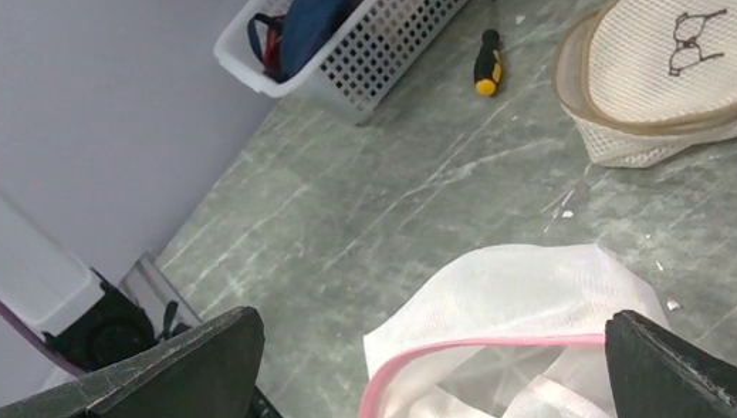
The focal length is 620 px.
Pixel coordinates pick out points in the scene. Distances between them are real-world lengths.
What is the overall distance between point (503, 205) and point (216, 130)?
488mm

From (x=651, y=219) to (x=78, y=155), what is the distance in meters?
0.657

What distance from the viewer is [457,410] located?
35.9 centimetres

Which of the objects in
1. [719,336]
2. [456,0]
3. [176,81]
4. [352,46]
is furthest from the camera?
[176,81]

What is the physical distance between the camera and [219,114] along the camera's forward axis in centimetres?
85.2

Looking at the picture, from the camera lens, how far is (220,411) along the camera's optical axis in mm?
127

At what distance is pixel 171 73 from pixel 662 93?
60.0 cm

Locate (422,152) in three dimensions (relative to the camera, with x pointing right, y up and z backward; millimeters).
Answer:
(53, 53, -592)

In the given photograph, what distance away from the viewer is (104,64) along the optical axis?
2.518ft

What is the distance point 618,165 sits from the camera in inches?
16.76

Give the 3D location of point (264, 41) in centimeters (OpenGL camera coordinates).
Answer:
(-12.3, 20.3, -79.2)

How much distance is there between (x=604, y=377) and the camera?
0.303m

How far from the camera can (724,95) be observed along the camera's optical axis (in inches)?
14.66

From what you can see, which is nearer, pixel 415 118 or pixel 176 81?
pixel 415 118

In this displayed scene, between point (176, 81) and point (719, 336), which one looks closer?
point (719, 336)

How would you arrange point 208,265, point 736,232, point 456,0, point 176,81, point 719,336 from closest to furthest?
point 719,336
point 736,232
point 456,0
point 208,265
point 176,81

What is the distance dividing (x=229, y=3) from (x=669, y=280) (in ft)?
2.157

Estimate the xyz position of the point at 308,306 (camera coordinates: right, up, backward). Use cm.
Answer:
(-5.3, -9.0, -57.6)

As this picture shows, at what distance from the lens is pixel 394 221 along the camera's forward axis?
56.3 centimetres

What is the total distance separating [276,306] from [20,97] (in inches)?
15.01

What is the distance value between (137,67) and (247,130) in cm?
15.5

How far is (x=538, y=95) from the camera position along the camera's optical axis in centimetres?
53.2

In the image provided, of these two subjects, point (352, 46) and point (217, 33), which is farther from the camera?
point (217, 33)
